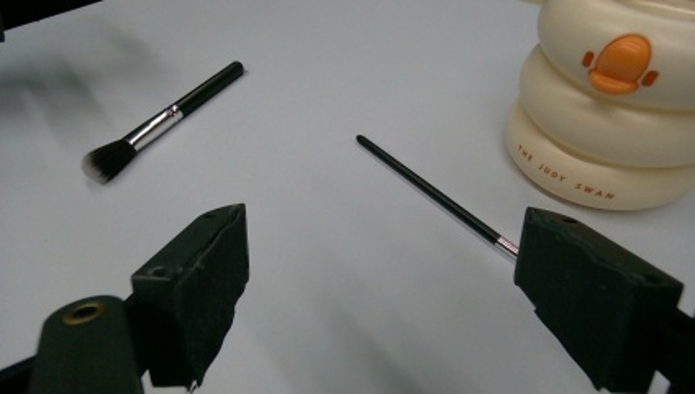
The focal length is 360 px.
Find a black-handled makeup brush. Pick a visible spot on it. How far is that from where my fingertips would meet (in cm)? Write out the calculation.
Where the fingertips would meet: pixel (375, 217), depth ≈ 11.2 cm
Black-handled makeup brush: pixel (109, 158), depth ≈ 24.4 cm
Ahead = object depth - fingertip depth = 24.4 - 11.2 = 13.2 cm
Right of the fingertips ≈ -17.3 cm
Down from the fingertips ≈ -3.3 cm
Total distance = √(ahead² + right² + down²) = √(13.2² + (-17.3)² + (-3.3)²) = 22.0 cm
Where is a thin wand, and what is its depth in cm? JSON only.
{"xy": [384, 160], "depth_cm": 23.2}
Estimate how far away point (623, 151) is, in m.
0.158
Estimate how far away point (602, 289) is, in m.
0.069
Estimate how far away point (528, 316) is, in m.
0.161
